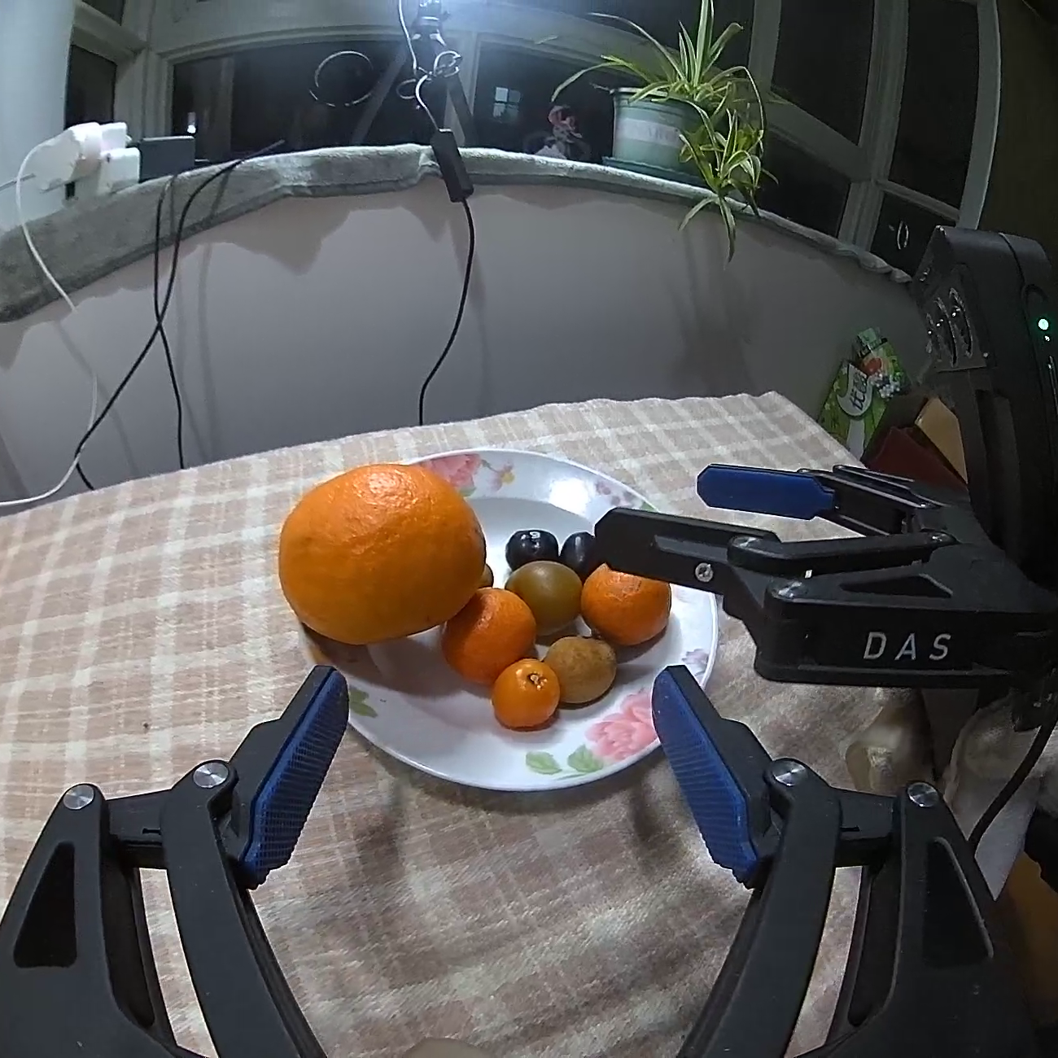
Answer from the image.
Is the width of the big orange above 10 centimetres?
No.
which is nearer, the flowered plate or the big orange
The big orange.
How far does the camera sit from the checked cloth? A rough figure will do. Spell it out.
Twenty centimetres.
